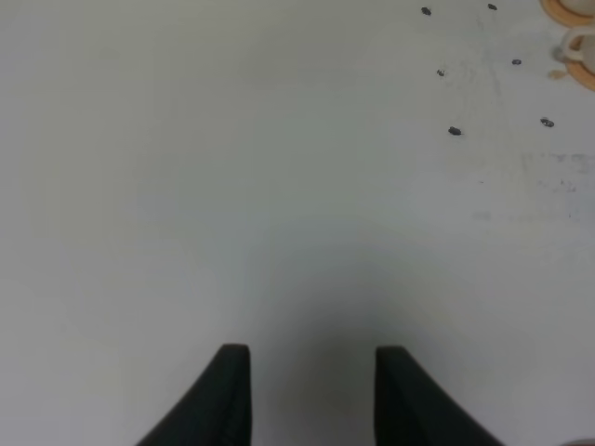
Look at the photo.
- How far does the point at x=162, y=137 lie from the point of view of this shot?
- 39.7 cm.
- what is distance of the point at x=438, y=334 to the camera
- 33.4 cm.
- Need the closer of the point at x=185, y=303 and the point at x=323, y=115 to the camera.
- The point at x=185, y=303.
